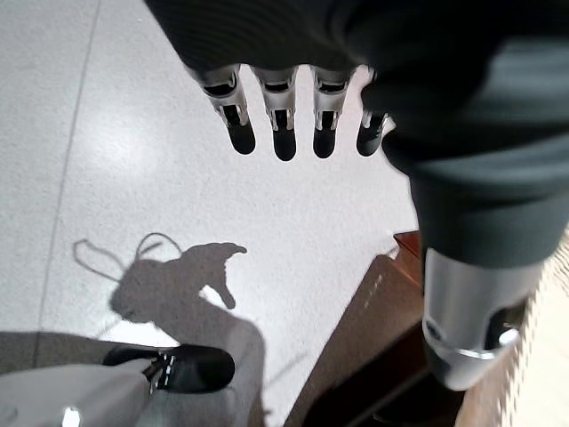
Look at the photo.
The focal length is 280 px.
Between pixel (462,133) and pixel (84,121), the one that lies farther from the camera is pixel (84,121).
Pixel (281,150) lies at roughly 18.6 cm from the camera.
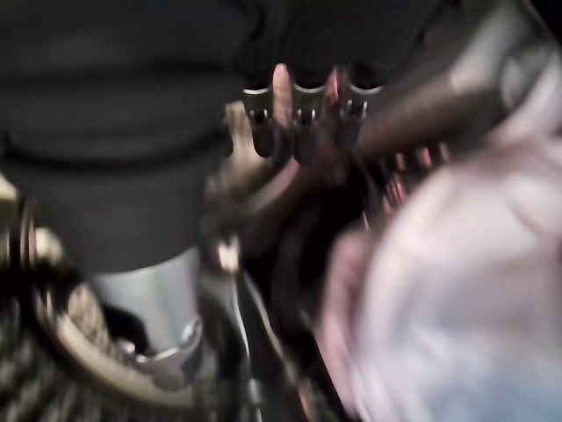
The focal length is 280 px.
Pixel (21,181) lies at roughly 6.8 cm from the camera.
